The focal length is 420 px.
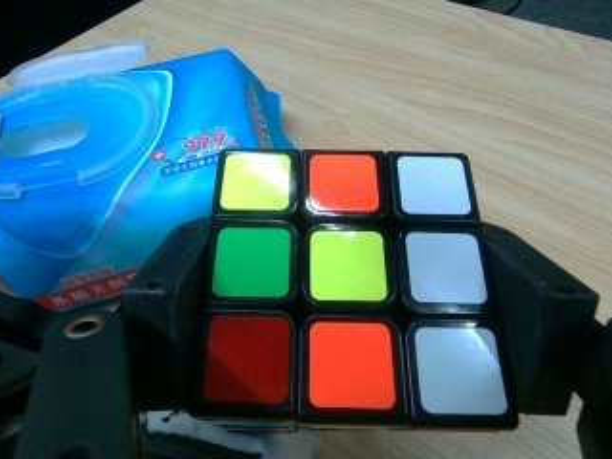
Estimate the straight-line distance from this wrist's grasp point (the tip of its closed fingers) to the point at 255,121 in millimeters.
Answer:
130

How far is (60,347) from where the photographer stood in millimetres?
59

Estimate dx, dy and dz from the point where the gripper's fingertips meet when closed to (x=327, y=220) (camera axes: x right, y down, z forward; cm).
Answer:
(-0.1, -0.8, -2.6)

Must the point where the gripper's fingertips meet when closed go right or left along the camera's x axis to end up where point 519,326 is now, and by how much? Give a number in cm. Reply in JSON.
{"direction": "right", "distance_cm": 3.1}

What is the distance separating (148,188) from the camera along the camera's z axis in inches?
7.34

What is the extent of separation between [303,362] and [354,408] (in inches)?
0.46

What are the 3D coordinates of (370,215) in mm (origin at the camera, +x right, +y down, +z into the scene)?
(13, -3, 87)

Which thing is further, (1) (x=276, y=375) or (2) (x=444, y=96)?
(2) (x=444, y=96)

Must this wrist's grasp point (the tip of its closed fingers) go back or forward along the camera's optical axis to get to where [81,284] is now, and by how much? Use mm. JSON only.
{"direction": "forward", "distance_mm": 84}

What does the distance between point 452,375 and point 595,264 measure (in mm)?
183

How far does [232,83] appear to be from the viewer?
22.7 cm

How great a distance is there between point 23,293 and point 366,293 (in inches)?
7.34

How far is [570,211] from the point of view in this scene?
0.23m

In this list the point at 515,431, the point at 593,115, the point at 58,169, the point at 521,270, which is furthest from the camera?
the point at 593,115

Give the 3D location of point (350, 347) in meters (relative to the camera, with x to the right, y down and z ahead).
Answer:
(0.008, 0.021, 0.075)

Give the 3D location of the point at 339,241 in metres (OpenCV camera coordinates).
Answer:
(0.007, 0.003, 0.085)

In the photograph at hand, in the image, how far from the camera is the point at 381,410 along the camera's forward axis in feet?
0.23

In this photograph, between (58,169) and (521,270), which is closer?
(521,270)

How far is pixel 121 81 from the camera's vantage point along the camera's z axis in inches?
8.91

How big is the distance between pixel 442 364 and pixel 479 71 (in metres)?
0.30

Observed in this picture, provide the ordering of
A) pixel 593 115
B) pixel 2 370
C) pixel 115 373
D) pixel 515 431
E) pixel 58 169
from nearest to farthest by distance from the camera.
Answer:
1. pixel 115 373
2. pixel 2 370
3. pixel 515 431
4. pixel 58 169
5. pixel 593 115

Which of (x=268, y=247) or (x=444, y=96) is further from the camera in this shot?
(x=444, y=96)

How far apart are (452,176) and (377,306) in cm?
3.4

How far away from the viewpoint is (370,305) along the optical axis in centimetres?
7.9

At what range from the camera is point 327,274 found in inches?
3.21

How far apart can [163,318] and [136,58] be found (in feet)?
0.80

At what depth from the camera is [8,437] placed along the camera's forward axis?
0.196 ft
